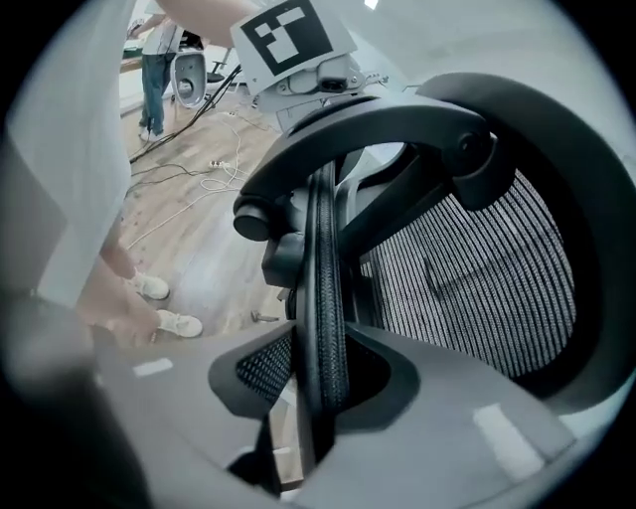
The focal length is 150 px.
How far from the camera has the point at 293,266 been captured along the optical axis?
0.114 metres

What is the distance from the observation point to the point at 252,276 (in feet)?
3.348

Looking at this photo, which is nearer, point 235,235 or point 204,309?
point 204,309

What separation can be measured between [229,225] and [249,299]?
0.597 meters

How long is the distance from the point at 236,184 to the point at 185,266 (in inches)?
34.63

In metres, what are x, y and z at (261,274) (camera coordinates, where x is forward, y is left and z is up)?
(1.067, 0.416, -0.189)

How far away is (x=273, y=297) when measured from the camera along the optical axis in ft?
3.427

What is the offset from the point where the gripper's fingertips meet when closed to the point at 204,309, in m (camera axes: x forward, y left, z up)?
(0.633, 0.676, -0.309)

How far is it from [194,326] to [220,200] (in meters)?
0.973

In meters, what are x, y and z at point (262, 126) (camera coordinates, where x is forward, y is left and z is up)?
(2.037, 0.932, 2.086)

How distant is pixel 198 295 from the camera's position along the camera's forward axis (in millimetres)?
750

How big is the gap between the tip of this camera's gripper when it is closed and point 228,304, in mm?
973

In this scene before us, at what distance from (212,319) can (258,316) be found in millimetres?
295

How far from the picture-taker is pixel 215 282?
84.6 cm

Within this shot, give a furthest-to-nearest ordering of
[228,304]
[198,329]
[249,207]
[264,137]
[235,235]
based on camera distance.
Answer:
[264,137]
[235,235]
[228,304]
[198,329]
[249,207]

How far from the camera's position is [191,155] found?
1062 mm

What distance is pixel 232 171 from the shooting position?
4.231 feet

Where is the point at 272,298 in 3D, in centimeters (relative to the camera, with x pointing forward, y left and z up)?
(103.6, 32.8, -35.8)

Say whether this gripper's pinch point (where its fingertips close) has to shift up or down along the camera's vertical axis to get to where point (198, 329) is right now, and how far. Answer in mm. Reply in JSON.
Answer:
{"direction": "down", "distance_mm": 412}

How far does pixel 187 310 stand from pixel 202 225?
602mm

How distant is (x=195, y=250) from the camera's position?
843 millimetres

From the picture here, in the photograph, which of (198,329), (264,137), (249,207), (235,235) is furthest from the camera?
(264,137)

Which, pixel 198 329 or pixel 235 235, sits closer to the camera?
pixel 198 329

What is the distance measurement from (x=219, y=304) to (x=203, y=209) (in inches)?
28.99

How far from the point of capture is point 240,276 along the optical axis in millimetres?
969
